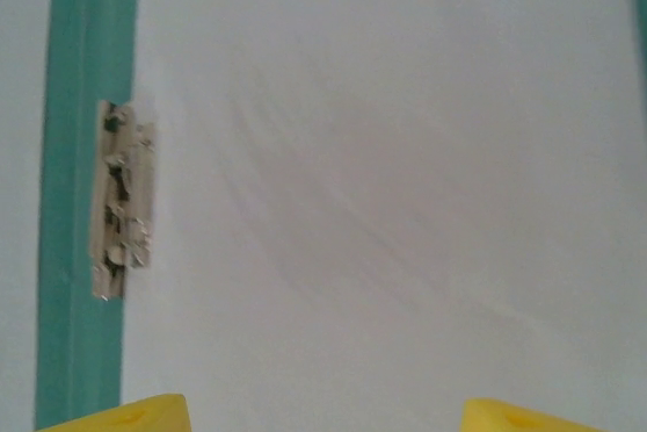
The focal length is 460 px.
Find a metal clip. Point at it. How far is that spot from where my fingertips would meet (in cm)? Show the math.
Where the fingertips would meet: pixel (325, 419), depth ≈ 9.3 cm
Metal clip: pixel (125, 151), depth ≈ 22.4 cm
Ahead = object depth - fingertip depth = 22.4 - 9.3 = 13.1 cm
Right of the fingertips ≈ -9.7 cm
Down from the fingertips ≈ -8.1 cm
Straight-line distance = √(ahead² + right² + down²) = √(13.1² + (-9.7)² + (-8.1)²) = 18.2 cm
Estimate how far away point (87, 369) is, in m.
0.22
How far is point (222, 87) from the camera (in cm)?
20.7
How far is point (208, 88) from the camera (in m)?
0.21
